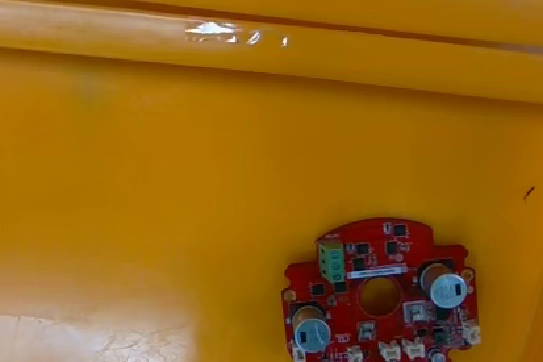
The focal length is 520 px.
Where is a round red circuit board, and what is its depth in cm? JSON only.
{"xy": [372, 295], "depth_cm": 24.5}
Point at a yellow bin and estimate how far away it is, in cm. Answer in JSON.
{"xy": [155, 37], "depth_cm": 15.6}
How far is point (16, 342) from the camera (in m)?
0.258
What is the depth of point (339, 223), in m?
0.240
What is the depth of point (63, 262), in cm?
24.6
